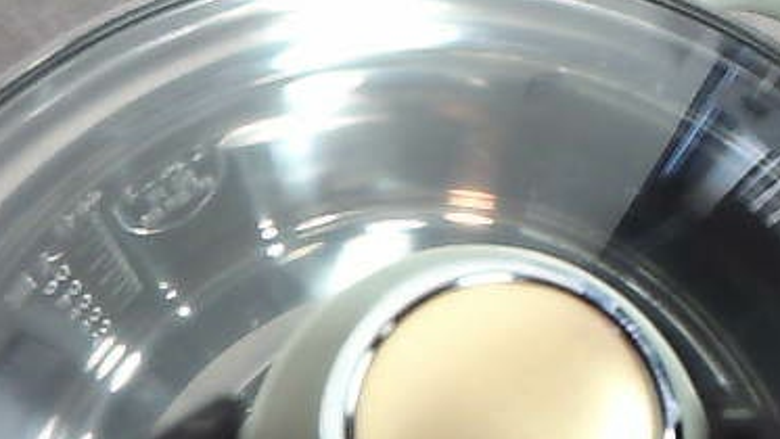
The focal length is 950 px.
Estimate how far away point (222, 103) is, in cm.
21.4
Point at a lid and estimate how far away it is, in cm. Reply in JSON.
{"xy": [147, 218], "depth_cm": 21.2}
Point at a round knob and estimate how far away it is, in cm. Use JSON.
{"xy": [509, 425], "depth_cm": 12.0}
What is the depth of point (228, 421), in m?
0.120
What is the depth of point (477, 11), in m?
0.221
